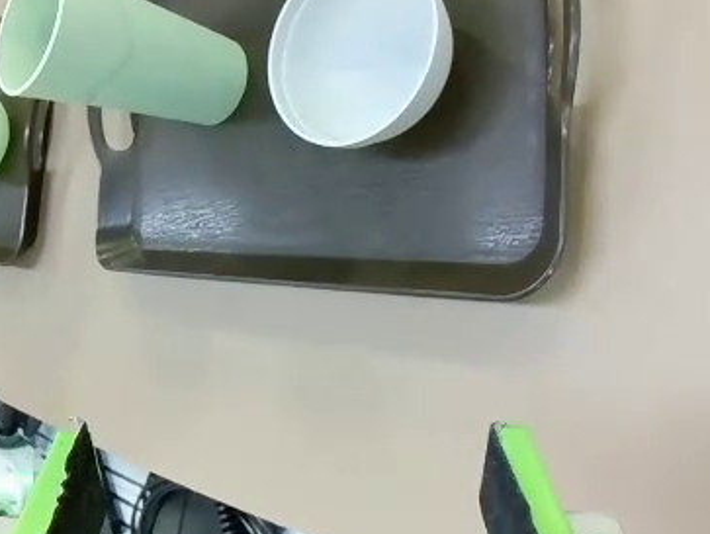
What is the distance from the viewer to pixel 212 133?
0.51 metres

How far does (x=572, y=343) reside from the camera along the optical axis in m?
0.35

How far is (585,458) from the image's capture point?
0.34 meters

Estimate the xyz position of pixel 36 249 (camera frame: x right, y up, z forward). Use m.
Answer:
(-0.324, 0.017, 0.676)

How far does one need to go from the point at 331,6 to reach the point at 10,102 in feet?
1.64

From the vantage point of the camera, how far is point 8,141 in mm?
726

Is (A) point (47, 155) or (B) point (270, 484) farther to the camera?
(A) point (47, 155)

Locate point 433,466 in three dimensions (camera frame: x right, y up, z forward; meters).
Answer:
(0.045, -0.112, 0.392)

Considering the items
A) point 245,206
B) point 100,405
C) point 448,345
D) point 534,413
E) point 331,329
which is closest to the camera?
point 534,413

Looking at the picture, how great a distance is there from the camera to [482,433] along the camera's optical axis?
37.5cm

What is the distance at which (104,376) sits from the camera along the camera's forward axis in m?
0.59

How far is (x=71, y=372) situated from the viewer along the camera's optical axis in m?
0.62

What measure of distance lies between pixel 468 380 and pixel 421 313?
0.05 m

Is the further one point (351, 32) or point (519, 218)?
point (351, 32)

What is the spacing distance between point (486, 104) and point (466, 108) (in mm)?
12

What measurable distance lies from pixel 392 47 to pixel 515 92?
85 mm

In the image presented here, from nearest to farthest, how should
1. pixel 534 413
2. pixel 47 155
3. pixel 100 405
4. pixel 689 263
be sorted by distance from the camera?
pixel 689 263 → pixel 534 413 → pixel 100 405 → pixel 47 155

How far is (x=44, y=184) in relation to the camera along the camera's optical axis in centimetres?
67.2

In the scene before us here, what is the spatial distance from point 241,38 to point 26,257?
0.36 m

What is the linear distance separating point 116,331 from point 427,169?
1.058 feet

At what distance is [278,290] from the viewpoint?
0.47 metres

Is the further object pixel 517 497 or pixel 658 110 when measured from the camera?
pixel 658 110

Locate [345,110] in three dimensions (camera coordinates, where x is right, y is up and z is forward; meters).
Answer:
(-0.005, 0.092, 0.412)
